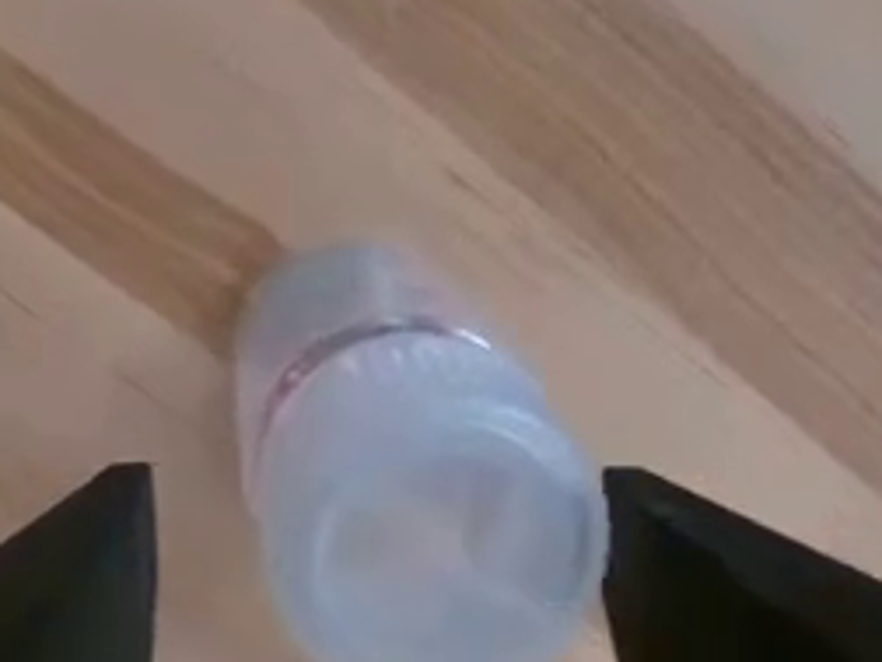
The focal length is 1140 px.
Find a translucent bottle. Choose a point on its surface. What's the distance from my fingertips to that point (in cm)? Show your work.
Where the fingertips would meet: at (395, 508), depth: about 10.9 cm
Translucent bottle: at (418, 471), depth: about 10.0 cm
Forward = object depth - fingertip depth = 10.0 - 10.9 = -0.9 cm
Right of the fingertips: about 0.1 cm
Down from the fingertips: about -0.5 cm
Straight-line distance = sqrt(forward^2 + right^2 + down^2) = sqrt((-0.9)^2 + 0.1^2 + (-0.5)^2) = 1.0 cm
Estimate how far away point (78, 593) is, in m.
0.078
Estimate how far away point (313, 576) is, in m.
0.100
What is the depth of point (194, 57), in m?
0.146
